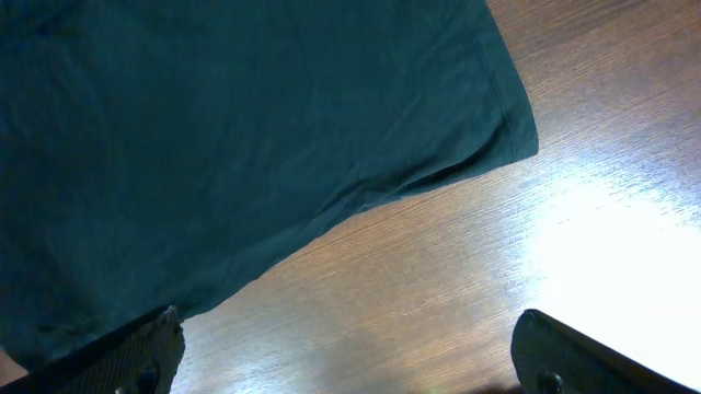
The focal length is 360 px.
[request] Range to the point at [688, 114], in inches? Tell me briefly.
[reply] The z-distance from the camera to the point at [688, 114] is 12.2 in.
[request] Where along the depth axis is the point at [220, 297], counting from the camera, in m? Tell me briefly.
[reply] In this image, the depth of the point at [220, 297] is roughly 0.413 m.
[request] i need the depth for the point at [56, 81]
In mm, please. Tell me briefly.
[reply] The point at [56, 81] lies at roughly 378 mm from the camera.
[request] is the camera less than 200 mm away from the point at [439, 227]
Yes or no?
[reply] no
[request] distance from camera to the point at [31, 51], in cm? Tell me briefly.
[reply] The point at [31, 51] has a depth from the camera of 37.3 cm.
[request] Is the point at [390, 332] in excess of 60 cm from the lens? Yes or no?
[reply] no
